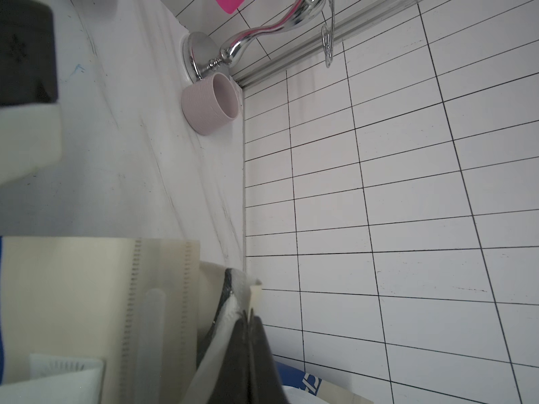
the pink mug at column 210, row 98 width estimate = 12.3 centimetres
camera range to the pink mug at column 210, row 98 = 43.8 centimetres
